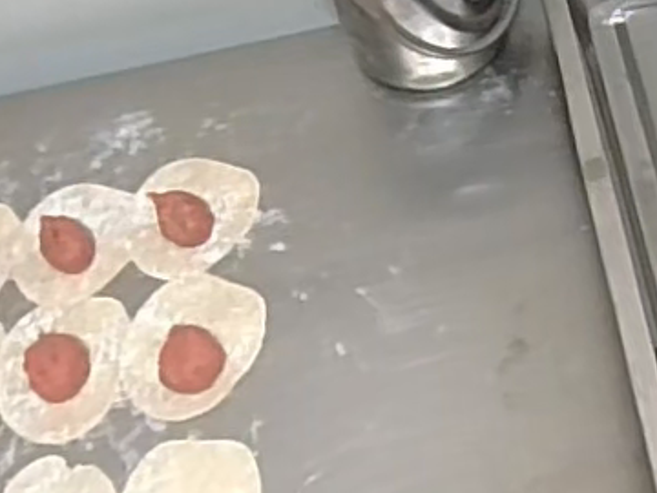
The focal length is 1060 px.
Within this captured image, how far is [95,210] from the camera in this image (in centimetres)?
68.3

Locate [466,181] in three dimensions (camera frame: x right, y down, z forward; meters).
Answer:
(0.084, -0.039, 0.639)

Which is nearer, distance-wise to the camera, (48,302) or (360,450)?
(360,450)

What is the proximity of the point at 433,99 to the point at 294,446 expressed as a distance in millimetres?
239

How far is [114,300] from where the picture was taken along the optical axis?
0.647 meters

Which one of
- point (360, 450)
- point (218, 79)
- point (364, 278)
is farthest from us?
point (218, 79)

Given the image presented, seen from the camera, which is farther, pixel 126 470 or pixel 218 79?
pixel 218 79

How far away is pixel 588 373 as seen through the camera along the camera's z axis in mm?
555

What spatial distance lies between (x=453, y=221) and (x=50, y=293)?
244 millimetres

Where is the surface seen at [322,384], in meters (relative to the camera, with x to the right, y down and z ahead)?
(-0.002, 0.074, 0.587)

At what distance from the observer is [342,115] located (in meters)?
0.691

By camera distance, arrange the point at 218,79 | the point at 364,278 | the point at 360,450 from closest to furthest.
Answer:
the point at 360,450
the point at 364,278
the point at 218,79

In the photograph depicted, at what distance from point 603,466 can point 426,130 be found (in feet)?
0.789

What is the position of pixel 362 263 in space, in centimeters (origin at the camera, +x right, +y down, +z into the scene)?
(2.1, 1.0, 62.6)

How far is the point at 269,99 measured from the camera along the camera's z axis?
71.9cm

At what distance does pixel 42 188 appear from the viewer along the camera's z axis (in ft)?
2.319

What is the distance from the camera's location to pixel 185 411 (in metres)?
0.598

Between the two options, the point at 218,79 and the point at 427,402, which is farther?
the point at 218,79

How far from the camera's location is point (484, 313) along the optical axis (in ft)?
1.933

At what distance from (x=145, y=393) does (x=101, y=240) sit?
0.361 feet

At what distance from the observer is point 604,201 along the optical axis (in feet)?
1.815

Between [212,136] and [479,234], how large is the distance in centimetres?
18.8

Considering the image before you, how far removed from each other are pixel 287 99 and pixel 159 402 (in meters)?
0.224
